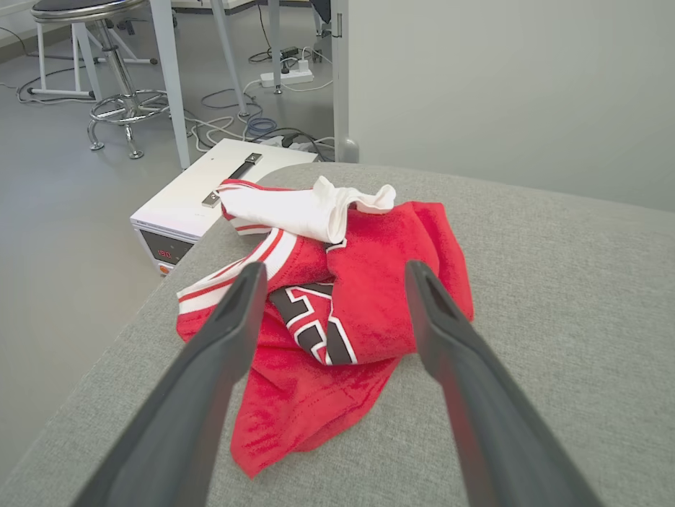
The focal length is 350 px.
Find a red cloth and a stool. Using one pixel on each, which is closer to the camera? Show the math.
Red cloth: pixel (326, 360), depth: about 19.2 cm
Stool: pixel (128, 107), depth: about 121.8 cm
Compare the depths: 19.2 < 121.8
Closer to the camera: red cloth
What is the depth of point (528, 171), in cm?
58.4
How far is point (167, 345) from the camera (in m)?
0.264
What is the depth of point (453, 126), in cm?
59.1
